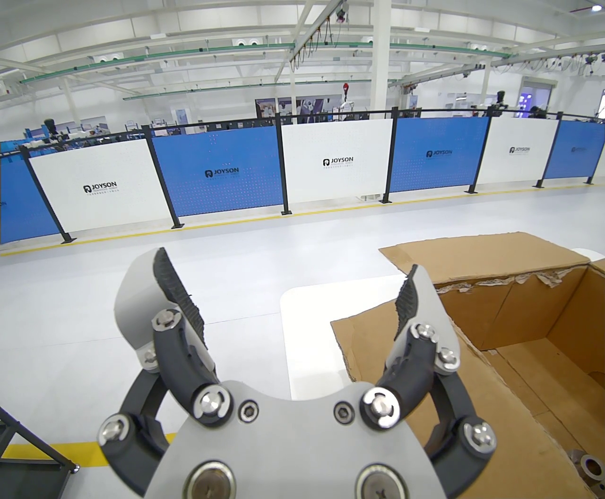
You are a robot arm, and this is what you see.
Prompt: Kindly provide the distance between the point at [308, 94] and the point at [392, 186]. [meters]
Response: 7.62 m

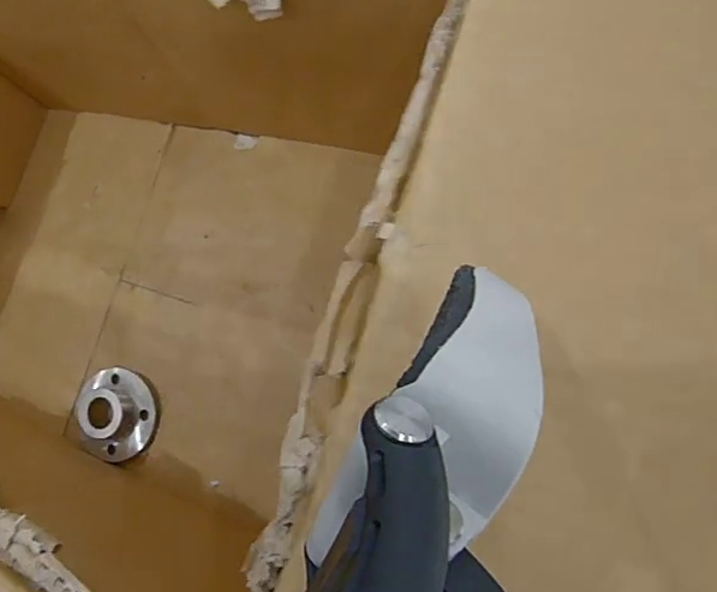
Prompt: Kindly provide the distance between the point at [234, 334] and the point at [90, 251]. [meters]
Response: 0.12 m

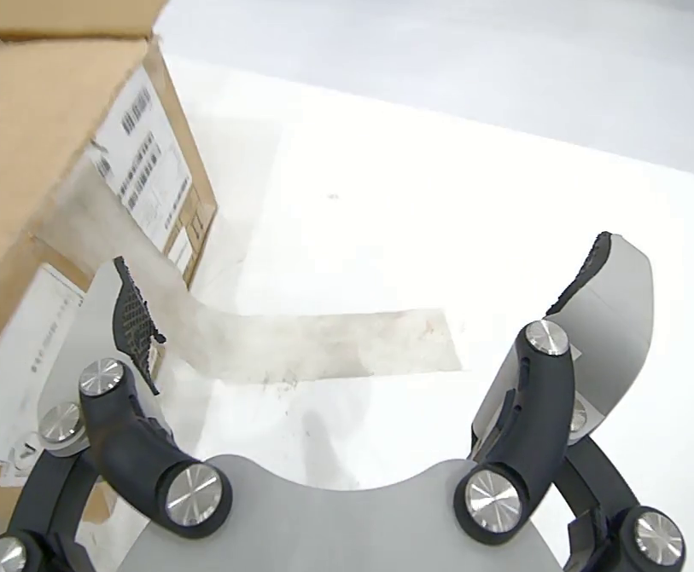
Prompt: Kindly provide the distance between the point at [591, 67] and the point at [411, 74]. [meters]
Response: 0.75 m

